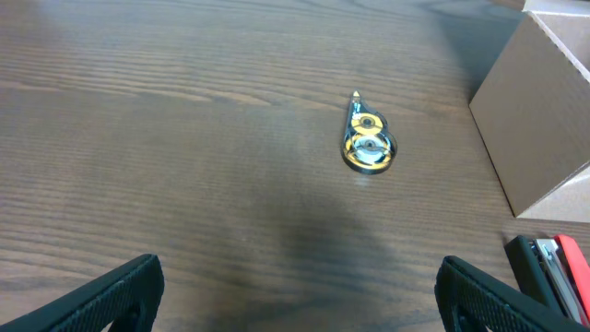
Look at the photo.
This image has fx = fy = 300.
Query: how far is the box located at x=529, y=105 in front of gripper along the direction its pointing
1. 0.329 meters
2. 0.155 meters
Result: 2
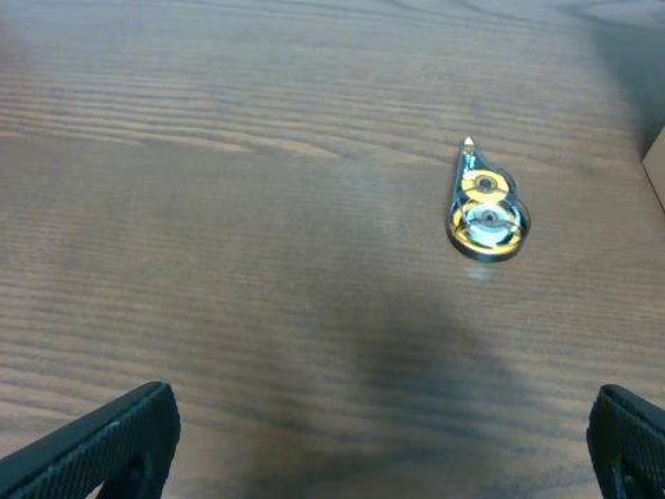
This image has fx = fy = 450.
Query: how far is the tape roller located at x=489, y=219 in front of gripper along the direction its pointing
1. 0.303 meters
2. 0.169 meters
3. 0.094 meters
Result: 2
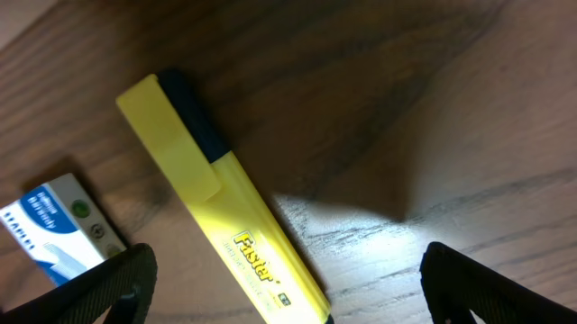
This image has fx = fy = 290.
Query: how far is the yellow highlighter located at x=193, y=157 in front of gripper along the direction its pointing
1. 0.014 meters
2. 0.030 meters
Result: 1
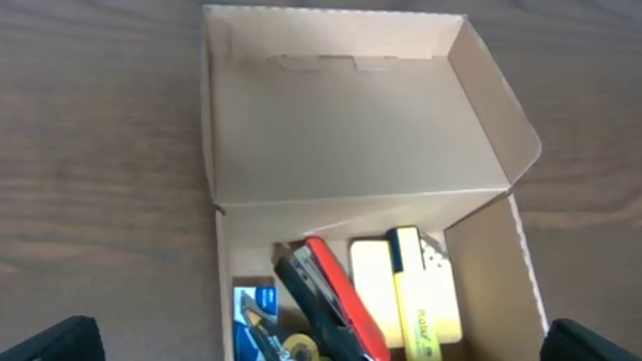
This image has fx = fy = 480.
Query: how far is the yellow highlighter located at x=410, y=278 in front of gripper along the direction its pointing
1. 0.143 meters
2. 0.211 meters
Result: 2
